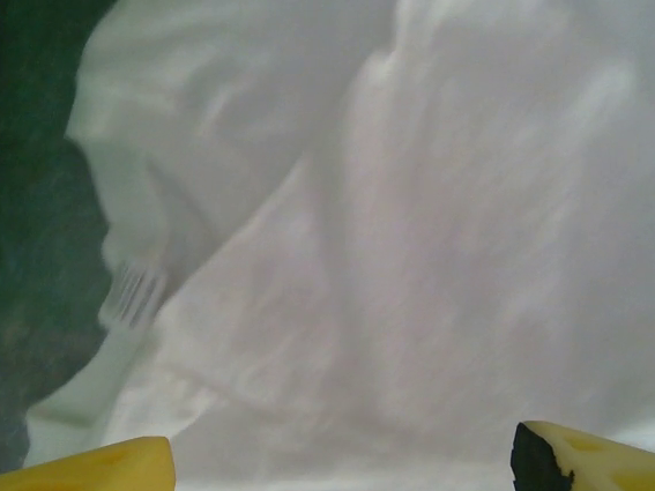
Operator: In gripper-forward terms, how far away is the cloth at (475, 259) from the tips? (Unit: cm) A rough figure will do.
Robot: 9 cm or so.
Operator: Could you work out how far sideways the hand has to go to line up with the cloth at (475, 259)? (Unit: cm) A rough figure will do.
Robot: Estimate: 5 cm right.
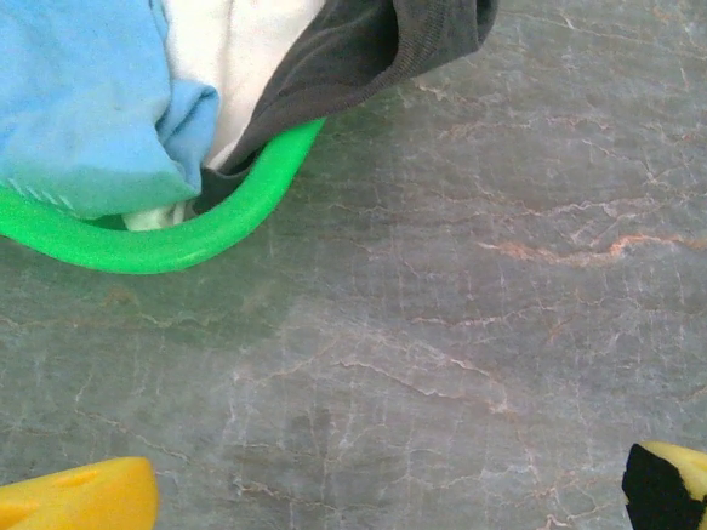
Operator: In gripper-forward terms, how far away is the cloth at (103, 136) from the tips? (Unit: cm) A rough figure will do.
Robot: 13 cm or so.
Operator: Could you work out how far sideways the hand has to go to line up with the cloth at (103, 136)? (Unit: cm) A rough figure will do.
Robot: Estimate: 12 cm left.
